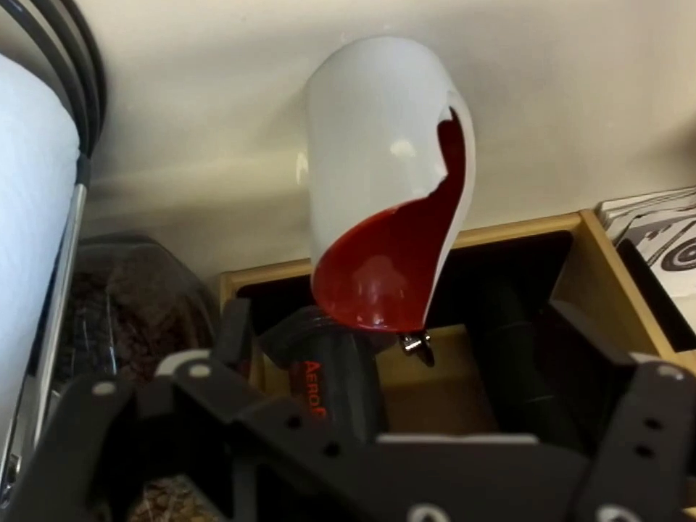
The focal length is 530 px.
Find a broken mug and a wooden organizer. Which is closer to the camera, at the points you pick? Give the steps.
Broken mug: at (383, 146), depth ≈ 19.4 cm
Wooden organizer: at (621, 291), depth ≈ 32.1 cm
Depths: 19.4 < 32.1
Closer: broken mug
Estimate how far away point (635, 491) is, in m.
0.073
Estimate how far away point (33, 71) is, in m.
0.238
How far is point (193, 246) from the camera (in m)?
0.346
